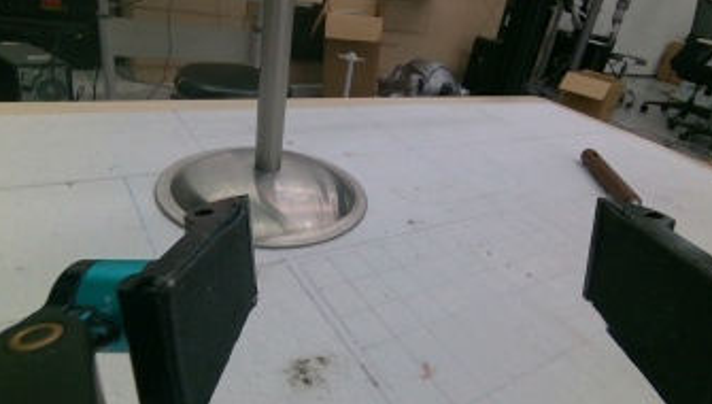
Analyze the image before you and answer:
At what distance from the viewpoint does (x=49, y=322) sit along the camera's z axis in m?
0.065

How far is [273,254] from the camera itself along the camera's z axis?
279 mm

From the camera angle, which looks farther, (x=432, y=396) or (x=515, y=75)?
(x=515, y=75)

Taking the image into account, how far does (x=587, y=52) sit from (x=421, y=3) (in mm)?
1526

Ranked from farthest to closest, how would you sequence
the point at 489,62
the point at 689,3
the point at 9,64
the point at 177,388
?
the point at 689,3 > the point at 489,62 > the point at 9,64 > the point at 177,388

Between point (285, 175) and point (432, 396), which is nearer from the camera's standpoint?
point (432, 396)

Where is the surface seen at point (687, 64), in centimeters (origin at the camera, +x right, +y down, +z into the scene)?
(260.8, -107.9, 348.9)

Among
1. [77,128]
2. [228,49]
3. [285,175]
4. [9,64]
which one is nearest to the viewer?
[285,175]

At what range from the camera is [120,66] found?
7.135ft

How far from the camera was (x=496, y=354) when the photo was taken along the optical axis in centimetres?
23.2

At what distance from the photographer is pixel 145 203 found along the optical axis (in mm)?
307

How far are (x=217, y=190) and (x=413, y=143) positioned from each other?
22.8cm

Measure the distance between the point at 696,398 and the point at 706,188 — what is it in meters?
0.571

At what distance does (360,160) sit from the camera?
16.62 inches

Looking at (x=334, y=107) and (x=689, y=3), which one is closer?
(x=334, y=107)

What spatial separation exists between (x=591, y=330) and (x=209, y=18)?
2.117m

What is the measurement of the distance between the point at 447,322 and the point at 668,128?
405.4 cm

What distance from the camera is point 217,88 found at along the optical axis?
3.940ft

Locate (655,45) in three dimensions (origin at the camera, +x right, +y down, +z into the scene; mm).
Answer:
(2656, -1385, 3946)

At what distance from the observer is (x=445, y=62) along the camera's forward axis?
11.126 ft

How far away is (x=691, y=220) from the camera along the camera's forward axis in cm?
42.3

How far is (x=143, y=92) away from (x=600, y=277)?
2.426 meters

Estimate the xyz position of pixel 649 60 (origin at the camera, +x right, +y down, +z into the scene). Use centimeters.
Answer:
(263.6, -127.1, 400.7)
